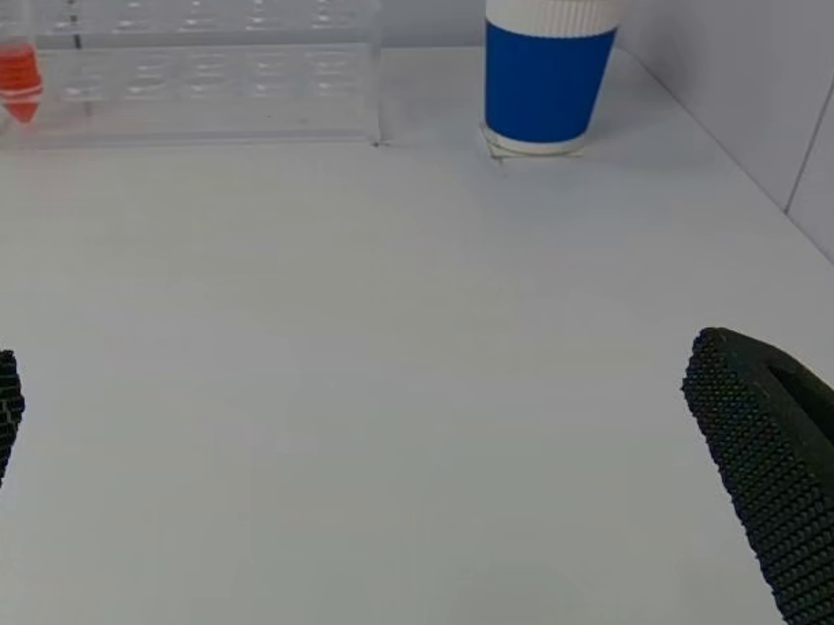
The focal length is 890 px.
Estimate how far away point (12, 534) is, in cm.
28.9
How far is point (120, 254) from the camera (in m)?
0.427
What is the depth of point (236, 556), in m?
0.280
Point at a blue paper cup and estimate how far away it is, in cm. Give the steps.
Position in the image: (548, 26)
Opposite edges: (486, 54), (609, 55)
Span in pixels = √((609 - 486)² + (55 - 54)²) = 123 px
Physical span ≈ 6.4 cm
Depth = focal length · physical span / span in pixels = 890 · 6.4 / 123 = 46.3 cm
